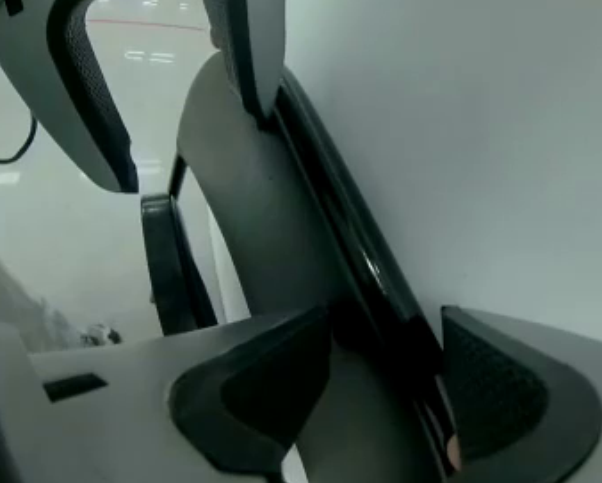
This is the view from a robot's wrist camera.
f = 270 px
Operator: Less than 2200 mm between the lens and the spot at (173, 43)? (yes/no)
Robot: yes
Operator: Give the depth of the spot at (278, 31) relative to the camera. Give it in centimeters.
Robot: That's 10 cm.
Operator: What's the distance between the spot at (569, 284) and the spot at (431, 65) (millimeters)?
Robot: Around 98 mm.
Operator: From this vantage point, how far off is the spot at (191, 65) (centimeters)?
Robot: It's 147 cm away.
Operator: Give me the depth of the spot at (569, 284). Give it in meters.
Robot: Roughly 0.06 m from the viewpoint.
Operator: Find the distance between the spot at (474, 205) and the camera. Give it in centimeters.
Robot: The depth is 8 cm.
